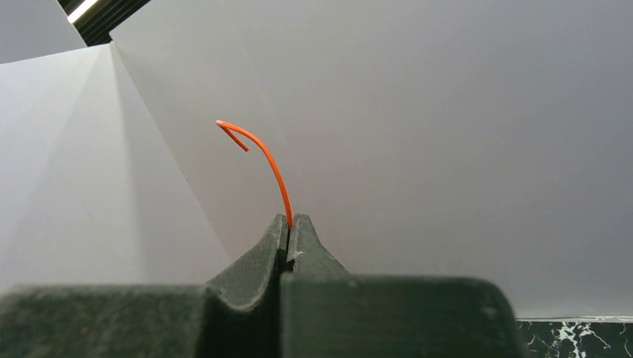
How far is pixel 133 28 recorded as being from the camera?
3.179 feet

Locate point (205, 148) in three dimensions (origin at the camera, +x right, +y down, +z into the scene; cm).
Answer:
(-31.2, -8.5, 104.6)

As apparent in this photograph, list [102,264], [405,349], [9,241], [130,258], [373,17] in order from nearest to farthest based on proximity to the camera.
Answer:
[405,349], [373,17], [9,241], [102,264], [130,258]

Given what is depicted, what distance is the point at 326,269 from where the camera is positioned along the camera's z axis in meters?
0.087

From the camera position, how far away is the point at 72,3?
3445 millimetres

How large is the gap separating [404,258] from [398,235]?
0.213ft

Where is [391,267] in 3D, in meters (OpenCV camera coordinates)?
(0.189, 0.225, 0.952)

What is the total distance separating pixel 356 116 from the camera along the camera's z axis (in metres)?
0.810

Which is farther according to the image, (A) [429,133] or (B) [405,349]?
(A) [429,133]

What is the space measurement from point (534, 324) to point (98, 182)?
41.57 inches

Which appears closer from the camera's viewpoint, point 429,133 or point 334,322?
point 334,322

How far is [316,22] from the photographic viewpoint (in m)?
0.753

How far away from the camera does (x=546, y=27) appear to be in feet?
1.953

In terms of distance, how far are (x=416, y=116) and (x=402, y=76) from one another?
0.085 m

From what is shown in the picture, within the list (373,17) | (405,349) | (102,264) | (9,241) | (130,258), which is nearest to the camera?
(405,349)

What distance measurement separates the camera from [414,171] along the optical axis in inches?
31.88

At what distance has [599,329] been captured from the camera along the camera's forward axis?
0.731 meters

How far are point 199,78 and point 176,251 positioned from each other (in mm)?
487

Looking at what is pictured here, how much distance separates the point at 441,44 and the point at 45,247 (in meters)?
0.915

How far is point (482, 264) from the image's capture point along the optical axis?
835 millimetres

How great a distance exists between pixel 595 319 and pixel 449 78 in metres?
0.565

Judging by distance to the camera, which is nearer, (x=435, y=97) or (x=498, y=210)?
(x=435, y=97)

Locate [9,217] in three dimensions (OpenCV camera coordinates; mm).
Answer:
(-635, 80, 756)
